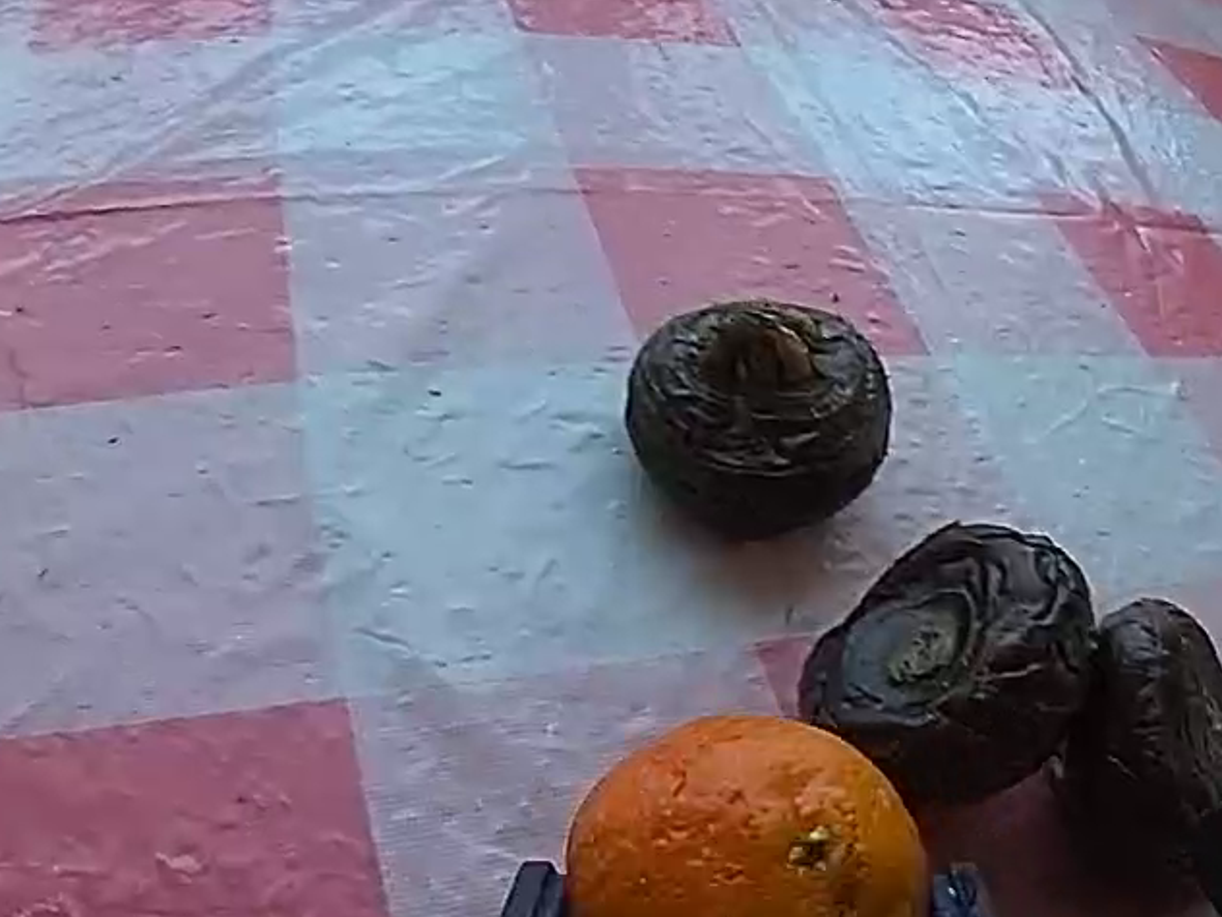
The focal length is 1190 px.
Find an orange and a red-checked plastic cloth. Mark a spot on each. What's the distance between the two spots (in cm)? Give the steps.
Orange: at (743, 863), depth ≈ 10.7 cm
Red-checked plastic cloth: at (0, 51), depth ≈ 20.0 cm
Difference across the image ≈ 21.7 cm
Depth difference = 20.0 - 10.7 = 9.3 cm
Straight-line distance = √(difference across the image² + depth difference²) = √(21.7² + 9.3²) = 23.6 cm
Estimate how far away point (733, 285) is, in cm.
21.5
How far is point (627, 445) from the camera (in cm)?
18.3
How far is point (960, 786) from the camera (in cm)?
14.2
